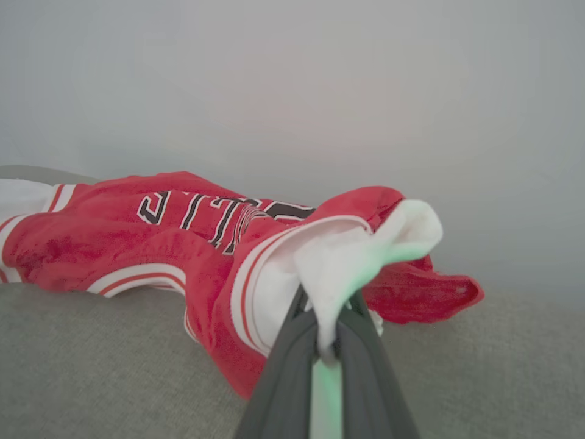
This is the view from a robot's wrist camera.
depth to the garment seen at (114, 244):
25.1 centimetres.
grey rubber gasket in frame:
0.
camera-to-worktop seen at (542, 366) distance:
19.9 centimetres.
